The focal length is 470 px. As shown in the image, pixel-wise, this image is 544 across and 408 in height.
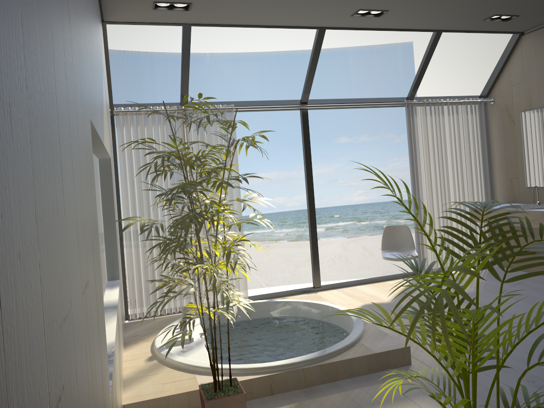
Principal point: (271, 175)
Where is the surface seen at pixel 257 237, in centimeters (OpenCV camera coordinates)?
(-48, 204, 1560)

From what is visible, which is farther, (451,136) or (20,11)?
(451,136)

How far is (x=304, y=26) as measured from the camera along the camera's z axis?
4596 mm

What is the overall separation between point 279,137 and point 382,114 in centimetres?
360

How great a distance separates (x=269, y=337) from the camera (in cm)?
380

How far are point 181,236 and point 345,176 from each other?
13.9m

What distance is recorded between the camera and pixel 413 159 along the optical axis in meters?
5.54

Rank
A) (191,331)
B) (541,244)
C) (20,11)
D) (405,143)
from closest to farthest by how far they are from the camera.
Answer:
(20,11) → (541,244) → (191,331) → (405,143)

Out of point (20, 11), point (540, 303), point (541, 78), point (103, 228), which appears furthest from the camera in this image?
point (541, 78)

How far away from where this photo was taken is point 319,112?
15889 mm

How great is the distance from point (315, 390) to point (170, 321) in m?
1.70

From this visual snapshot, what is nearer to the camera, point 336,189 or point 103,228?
point 103,228

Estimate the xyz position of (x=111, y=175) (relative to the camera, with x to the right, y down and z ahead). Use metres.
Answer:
(-1.28, 0.00, 3.75)

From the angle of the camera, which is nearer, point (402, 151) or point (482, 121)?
point (482, 121)

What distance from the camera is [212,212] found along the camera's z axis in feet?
7.80

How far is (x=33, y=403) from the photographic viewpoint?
47 centimetres

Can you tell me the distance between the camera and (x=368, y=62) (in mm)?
15925

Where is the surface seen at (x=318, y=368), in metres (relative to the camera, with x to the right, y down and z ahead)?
(0.29, 1.20, 2.92)

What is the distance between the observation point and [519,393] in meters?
2.63

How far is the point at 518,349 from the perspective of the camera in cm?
323

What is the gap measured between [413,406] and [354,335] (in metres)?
0.77

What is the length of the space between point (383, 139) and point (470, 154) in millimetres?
10266

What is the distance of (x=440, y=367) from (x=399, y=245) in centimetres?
226
